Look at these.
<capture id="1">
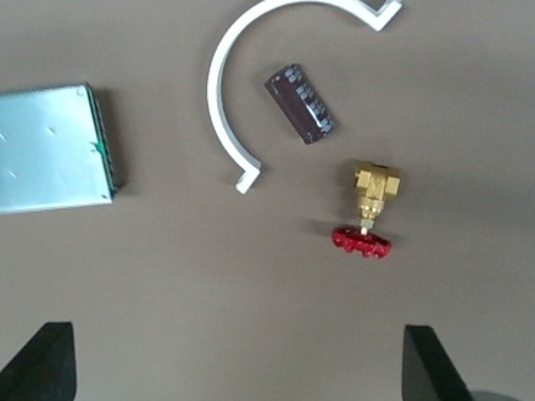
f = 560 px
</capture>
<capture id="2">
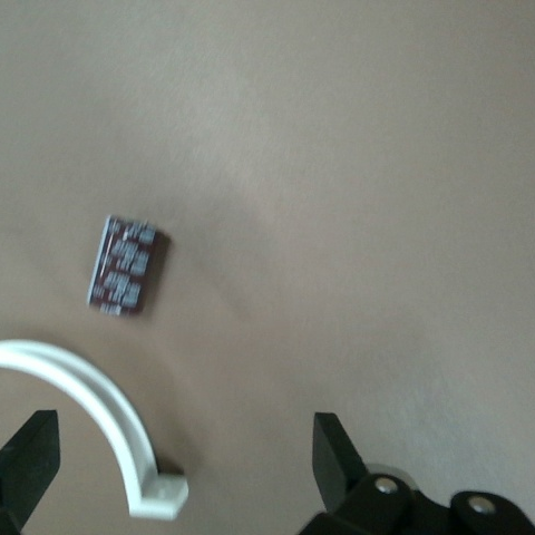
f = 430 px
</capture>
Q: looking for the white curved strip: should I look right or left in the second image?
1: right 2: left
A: 2
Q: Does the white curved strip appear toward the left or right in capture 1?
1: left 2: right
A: 2
